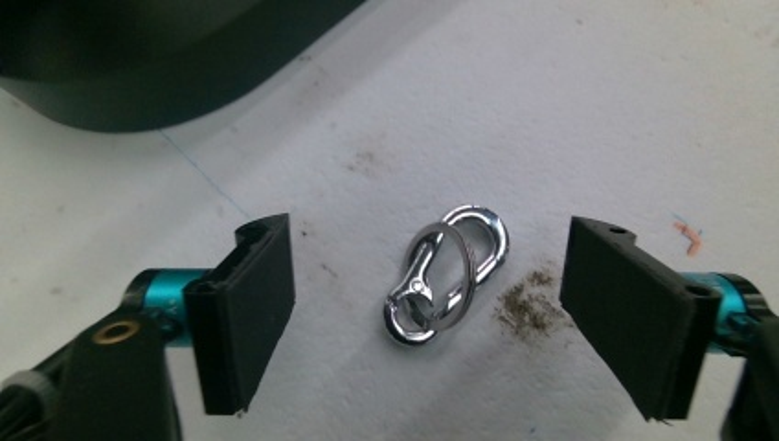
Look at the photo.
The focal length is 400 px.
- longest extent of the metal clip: 4.9 centimeters
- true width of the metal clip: 2.4 centimeters
